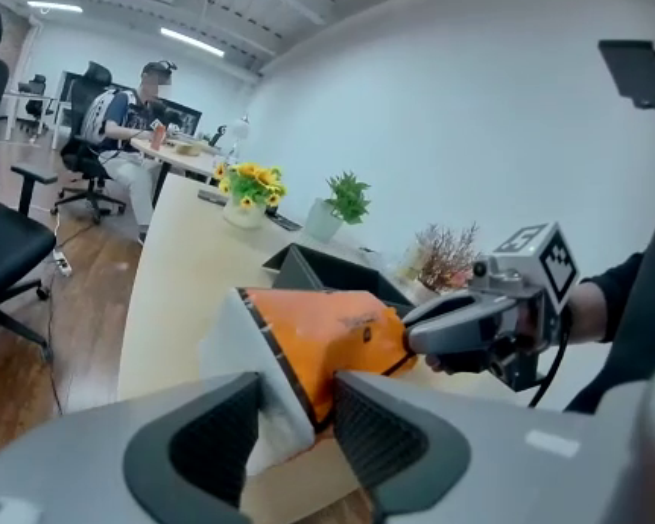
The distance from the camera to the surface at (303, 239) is 78.5 cm.
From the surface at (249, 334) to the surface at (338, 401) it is 5.7 cm.
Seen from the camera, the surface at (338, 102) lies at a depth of 180.8 cm.
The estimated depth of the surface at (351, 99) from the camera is 167.4 cm.
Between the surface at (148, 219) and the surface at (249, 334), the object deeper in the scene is the surface at (148, 219).
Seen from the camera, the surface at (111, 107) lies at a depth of 99.0 cm.
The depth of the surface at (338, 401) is 10.6 cm.
